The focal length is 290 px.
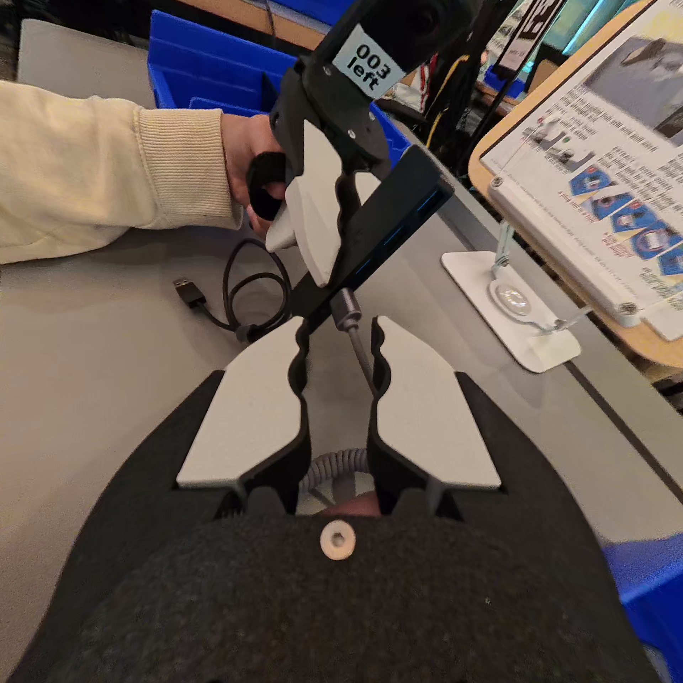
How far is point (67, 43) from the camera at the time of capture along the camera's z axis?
16.71 inches

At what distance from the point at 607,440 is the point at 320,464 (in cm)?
37.3

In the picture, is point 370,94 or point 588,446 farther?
point 588,446

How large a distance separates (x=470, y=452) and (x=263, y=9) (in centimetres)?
82.3

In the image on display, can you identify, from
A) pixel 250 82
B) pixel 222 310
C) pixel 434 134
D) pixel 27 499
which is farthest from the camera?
pixel 434 134

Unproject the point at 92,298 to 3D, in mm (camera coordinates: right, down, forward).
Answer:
(-202, -35, 233)

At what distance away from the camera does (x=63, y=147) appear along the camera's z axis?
8.06 inches

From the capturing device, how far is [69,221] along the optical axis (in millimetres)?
223

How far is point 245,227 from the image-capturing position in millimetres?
342

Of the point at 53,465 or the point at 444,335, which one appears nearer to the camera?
the point at 53,465

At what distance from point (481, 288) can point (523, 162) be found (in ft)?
0.556

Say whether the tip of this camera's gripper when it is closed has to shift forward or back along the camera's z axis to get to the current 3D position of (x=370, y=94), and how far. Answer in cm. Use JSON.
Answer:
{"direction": "forward", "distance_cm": 5.6}

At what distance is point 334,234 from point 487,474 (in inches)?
4.95

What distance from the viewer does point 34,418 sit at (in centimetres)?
17.9

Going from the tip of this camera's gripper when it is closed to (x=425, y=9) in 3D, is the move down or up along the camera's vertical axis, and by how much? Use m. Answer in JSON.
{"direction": "up", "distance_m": 0.160}

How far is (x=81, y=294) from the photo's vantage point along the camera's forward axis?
0.231m

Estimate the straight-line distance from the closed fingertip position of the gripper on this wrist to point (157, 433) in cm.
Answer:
9.1

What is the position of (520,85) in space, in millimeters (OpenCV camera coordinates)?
(1420, -2033, 2276)

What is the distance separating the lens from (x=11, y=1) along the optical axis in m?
1.596

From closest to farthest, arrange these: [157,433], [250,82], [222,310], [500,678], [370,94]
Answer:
1. [500,678]
2. [157,433]
3. [370,94]
4. [222,310]
5. [250,82]

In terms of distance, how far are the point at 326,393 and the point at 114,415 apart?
6.11 inches

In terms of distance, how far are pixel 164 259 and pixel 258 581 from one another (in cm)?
30.5

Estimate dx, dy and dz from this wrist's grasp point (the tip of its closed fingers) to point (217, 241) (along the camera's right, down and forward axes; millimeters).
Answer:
(-136, -101, 172)

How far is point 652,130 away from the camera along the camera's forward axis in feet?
0.911

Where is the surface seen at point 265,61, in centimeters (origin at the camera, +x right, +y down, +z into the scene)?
(-11.2, -41.0, 42.0)

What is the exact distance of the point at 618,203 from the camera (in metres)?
0.287

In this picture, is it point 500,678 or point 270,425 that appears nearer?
point 500,678
